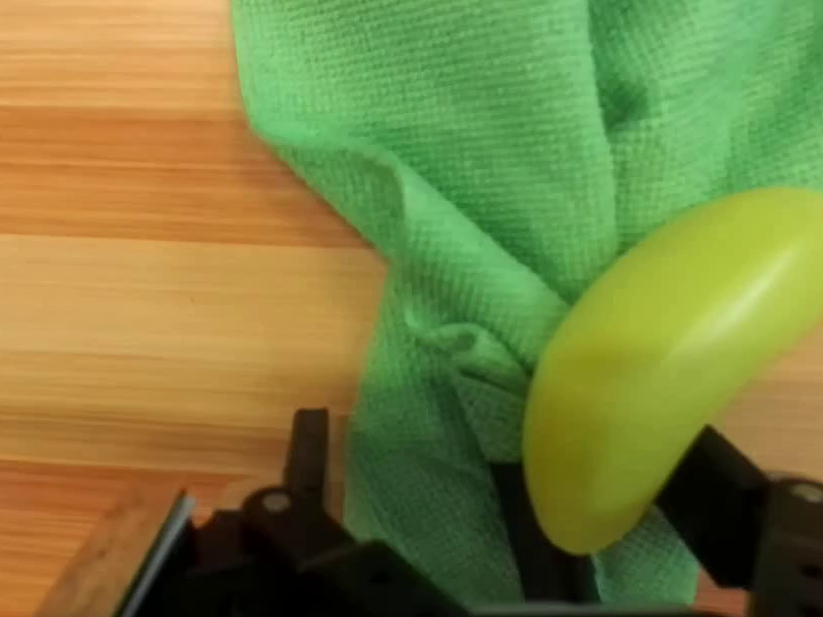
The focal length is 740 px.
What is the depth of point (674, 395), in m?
0.133
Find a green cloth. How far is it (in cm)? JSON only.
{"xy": [507, 129], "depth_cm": 15.0}
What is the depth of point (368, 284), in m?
0.178
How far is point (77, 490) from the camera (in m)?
0.200
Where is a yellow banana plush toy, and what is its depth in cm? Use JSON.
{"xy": [727, 284], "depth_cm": 13.2}
